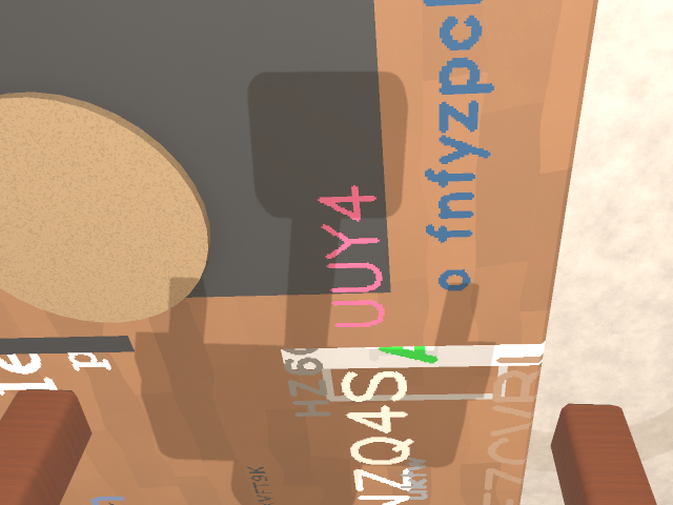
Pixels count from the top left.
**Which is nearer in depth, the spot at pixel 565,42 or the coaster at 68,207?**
the spot at pixel 565,42

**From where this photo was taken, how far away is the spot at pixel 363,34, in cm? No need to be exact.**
around 18 cm

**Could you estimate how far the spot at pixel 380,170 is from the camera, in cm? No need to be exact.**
around 21 cm

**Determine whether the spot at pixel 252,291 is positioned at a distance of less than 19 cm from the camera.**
no

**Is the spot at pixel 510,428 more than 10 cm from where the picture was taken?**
yes

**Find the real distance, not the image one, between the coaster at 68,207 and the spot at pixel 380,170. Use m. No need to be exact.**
around 0.11 m

